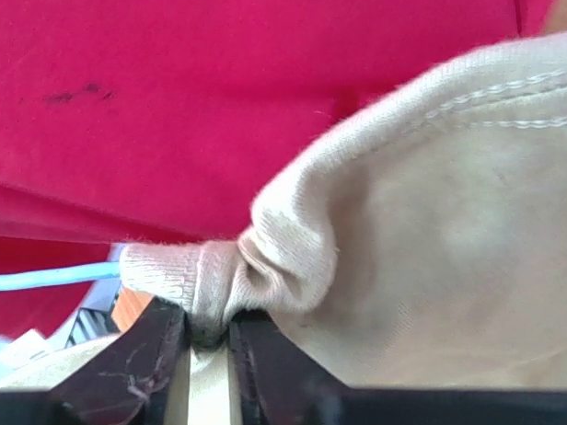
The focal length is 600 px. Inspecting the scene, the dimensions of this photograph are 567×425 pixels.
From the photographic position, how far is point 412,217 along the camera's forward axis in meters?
0.146

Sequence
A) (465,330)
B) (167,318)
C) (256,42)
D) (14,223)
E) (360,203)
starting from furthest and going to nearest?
(14,223) > (256,42) > (465,330) > (360,203) > (167,318)

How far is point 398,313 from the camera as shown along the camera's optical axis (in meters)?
0.160

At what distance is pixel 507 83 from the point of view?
124 millimetres

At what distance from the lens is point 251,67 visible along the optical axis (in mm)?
269

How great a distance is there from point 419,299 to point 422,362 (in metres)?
0.026

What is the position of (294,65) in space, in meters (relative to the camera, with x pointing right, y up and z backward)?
(0.004, 0.066, -0.272)

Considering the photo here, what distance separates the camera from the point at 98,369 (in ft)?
0.292

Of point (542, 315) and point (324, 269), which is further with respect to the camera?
point (542, 315)

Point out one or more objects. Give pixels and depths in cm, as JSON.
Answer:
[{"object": "beige cotton t-shirt", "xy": [490, 220], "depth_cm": 15.3}]

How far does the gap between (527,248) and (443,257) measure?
0.080 ft

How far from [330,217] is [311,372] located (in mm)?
48

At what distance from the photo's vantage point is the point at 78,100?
0.262 meters

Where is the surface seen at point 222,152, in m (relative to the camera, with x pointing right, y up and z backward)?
(-0.032, 0.031, -0.304)

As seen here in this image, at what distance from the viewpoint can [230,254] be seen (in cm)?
12.3

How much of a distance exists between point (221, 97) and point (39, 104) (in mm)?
85

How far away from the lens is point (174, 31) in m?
0.244
